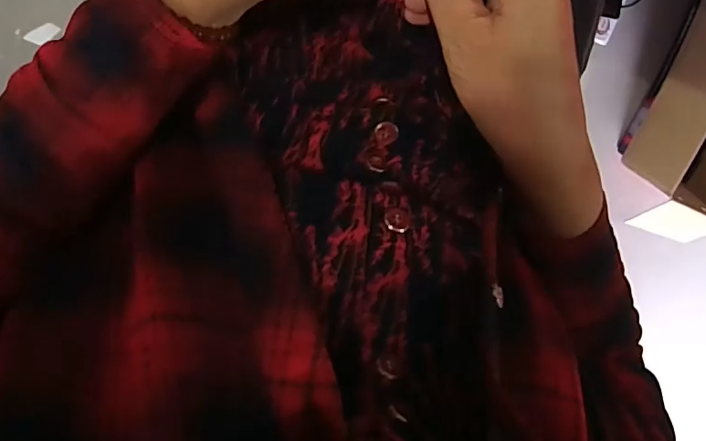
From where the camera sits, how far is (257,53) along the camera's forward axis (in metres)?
0.286

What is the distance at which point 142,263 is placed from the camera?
18.5 centimetres

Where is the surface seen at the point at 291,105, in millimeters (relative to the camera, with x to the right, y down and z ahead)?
(-30, -55, 268)

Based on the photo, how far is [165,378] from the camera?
0.526 ft

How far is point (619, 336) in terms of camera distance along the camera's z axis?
1.071 ft

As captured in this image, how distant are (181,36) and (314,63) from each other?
8.2cm

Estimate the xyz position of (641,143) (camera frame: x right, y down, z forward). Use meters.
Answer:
(0.496, -0.106, 0.867)

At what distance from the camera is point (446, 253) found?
0.830ft

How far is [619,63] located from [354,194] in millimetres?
914

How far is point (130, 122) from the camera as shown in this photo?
0.787ft

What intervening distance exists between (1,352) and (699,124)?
983mm

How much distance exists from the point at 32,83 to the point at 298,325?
165mm

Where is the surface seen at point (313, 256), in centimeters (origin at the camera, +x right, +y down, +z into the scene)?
(-1.6, 1.5, 22.9)

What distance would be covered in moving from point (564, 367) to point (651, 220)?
2.866ft

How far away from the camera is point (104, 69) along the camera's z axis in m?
0.219

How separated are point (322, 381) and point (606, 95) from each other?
38.28 inches

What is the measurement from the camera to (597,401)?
24.2 cm

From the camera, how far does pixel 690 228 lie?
97.6cm
